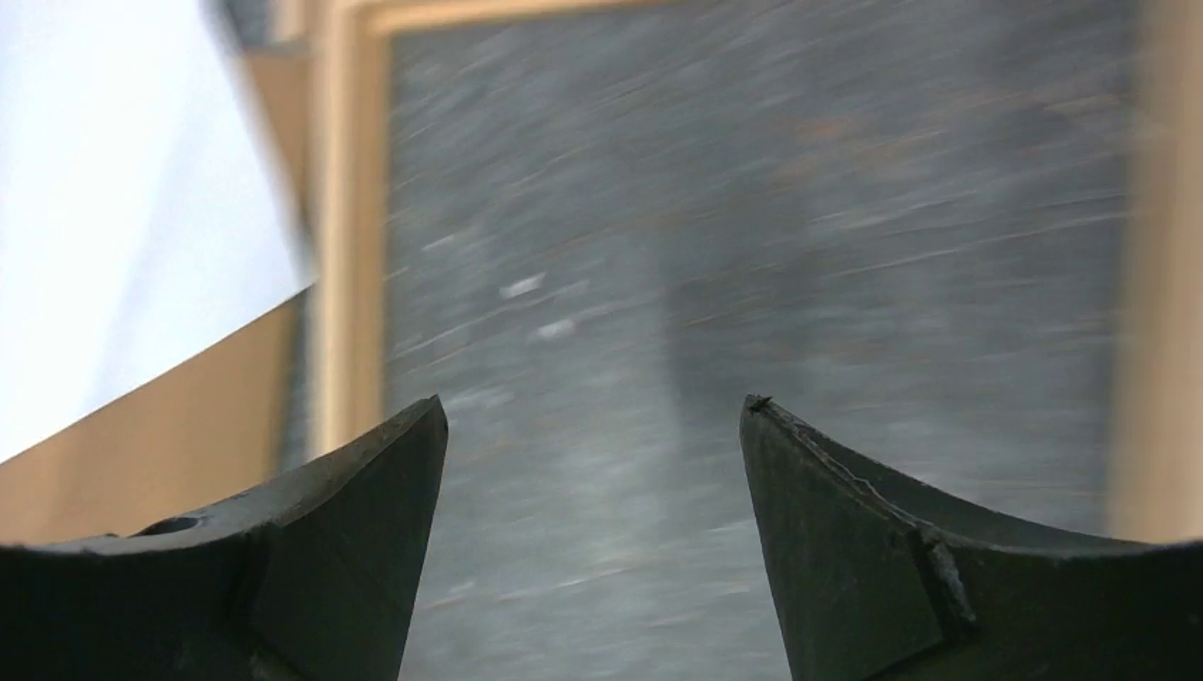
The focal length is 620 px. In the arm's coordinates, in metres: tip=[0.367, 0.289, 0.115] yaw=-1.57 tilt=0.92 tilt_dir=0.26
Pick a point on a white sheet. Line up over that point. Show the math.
White sheet: at (152, 254)
Spot straight below the gripper: (675, 382)
Gap right in the picture ≈ -0.285 m
Gap up in the picture ≈ 0.062 m
Picture right, in the arm's axes = (cos(yaw), sin(yaw)) = (cos(-1.57), sin(-1.57)) = (0.001, -1.000)
Picture up, in the arm's axes = (-sin(yaw), cos(yaw)) = (1.000, 0.001)
Move = gap right × picture right + gap up × picture up = -0.285 × (0.001, -1.000) + 0.062 × (1.000, 0.001) = (0.062, 0.285) m
Target = tip + move = (0.367, 0.289) + (0.062, 0.285) = (0.429, 0.574) m
Distance to move = √(0.062² + 0.285²) = 0.292 m
Lined up to begin with (within 0.02 m)? 0.292 ≥ 0.02, so no
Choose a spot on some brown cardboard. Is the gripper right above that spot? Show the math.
Brown cardboard: at (178, 446)
Spot straight below the gripper: (675, 382)
Gap right in the picture ≈ -0.270 m
Gap up in the picture ≈ -0.042 m
Picture right, in the arm's axes = (cos(yaw), sin(yaw)) = (cos(-1.57), sin(-1.57)) = (0.001, -1.000)
Picture up, in the arm's axes = (-sin(yaw), cos(yaw)) = (1.000, 0.001)
Move = gap right × picture right + gap up × picture up = -0.270 × (0.001, -1.000) + (-0.042) × (1.000, 0.001) = (-0.042, 0.270) m
Target = tip + move = (0.367, 0.289) + (-0.042, 0.270) = (0.325, 0.559) m
Distance to move = √((-0.042)² + 0.270²) = 0.273 m
Lined up (within 0.02 m)? 0.273 ≥ 0.02, so no
